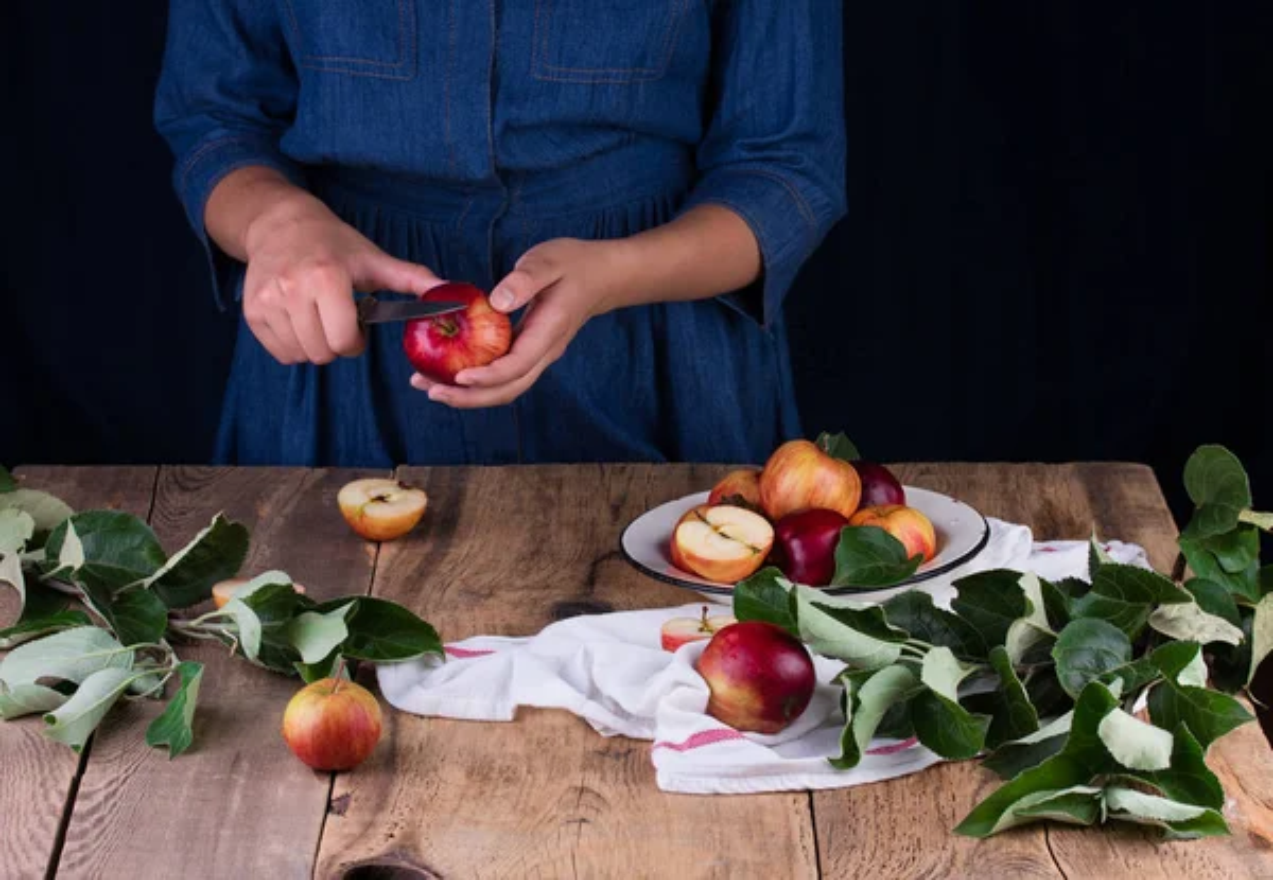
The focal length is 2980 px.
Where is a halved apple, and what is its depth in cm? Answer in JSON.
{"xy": [722, 541], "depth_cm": 195.9}
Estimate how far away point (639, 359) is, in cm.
243.7
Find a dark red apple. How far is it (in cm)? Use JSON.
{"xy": [756, 677], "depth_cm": 177.0}
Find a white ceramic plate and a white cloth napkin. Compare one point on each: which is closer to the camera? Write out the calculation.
White ceramic plate: at (932, 503), depth ≈ 206.9 cm
White cloth napkin: at (675, 692), depth ≈ 178.8 cm
Compare the depths: 178.8 < 206.9
Closer: white cloth napkin
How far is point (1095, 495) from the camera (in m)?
2.171
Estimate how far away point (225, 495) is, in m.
2.189
